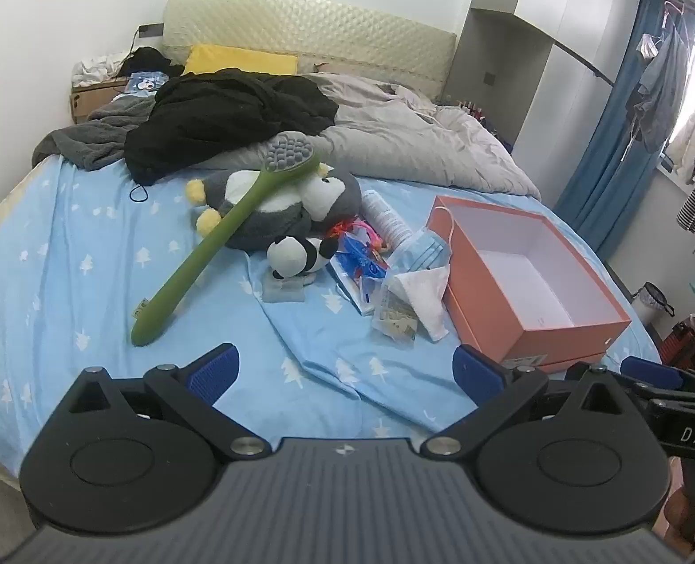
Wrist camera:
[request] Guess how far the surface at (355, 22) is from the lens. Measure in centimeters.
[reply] It's about 153.8 centimeters away.
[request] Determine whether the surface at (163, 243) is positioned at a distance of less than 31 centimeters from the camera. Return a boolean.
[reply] False
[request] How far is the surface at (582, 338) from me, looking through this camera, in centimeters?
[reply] Around 42.0 centimeters.
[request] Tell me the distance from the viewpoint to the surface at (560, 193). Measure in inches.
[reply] The depth is 87.1 inches.
